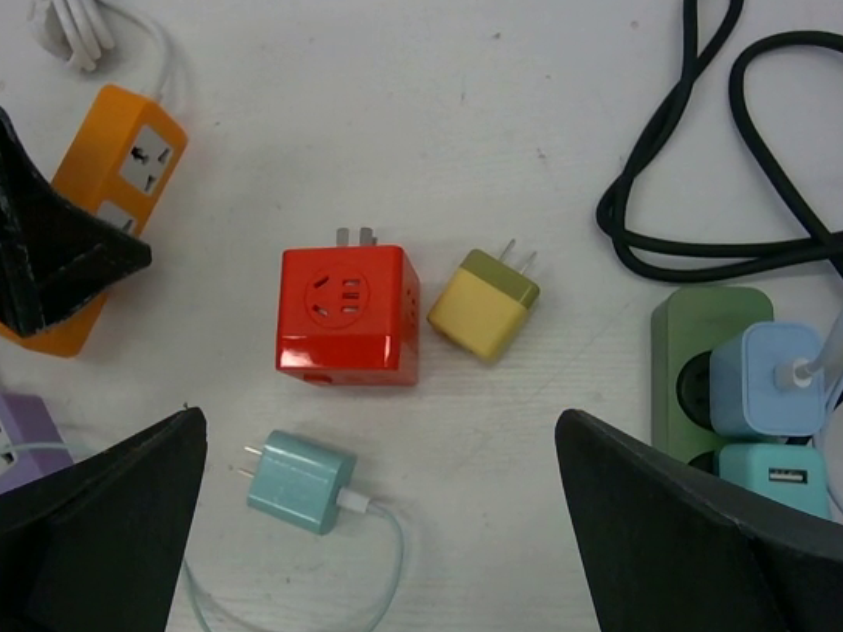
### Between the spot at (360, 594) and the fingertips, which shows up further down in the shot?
The spot at (360, 594) is further down in the shot.

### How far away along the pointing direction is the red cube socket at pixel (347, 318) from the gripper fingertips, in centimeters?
About 10.7 centimeters along the axis.

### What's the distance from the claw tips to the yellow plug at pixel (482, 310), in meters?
That's about 0.161 meters.

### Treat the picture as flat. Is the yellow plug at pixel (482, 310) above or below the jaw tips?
The yellow plug at pixel (482, 310) appears above the jaw tips in the picture.

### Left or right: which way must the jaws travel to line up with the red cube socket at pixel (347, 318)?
Should be left.

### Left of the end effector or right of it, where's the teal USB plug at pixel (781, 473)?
My answer: right.

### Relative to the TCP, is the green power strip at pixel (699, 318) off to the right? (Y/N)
Y

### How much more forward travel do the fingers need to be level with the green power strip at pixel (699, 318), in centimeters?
Estimated 10.6 centimeters.

